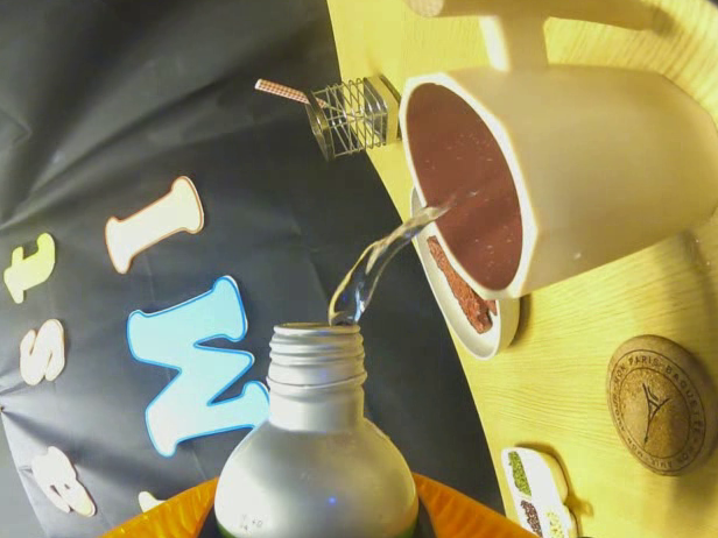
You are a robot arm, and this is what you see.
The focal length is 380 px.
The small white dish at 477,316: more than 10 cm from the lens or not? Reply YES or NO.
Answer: YES
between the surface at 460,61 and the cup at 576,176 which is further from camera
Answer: the surface at 460,61
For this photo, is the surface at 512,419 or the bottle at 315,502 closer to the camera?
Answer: the bottle at 315,502
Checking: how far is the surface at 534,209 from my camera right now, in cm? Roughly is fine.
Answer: 7 cm
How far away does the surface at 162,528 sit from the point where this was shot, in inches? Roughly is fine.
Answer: 3 in
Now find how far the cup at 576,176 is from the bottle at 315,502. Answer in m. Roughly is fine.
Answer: 0.11 m
